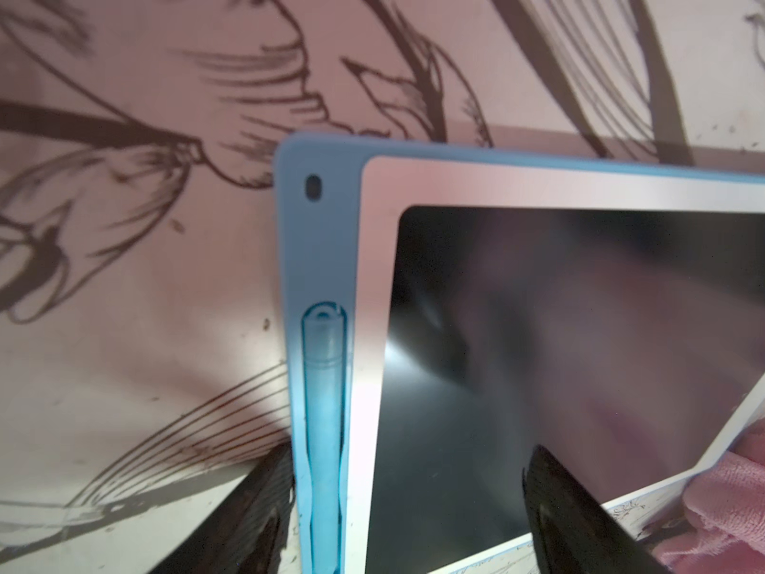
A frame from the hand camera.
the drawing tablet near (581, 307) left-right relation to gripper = Right.
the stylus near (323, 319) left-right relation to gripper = Left.
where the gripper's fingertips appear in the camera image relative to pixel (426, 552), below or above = Above.
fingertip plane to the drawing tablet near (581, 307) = 1.8cm.
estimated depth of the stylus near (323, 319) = 6.9cm.
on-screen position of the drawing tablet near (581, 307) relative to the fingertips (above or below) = Above.
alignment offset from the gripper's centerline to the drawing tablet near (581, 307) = Right: 4.9cm, up: 3.9cm.
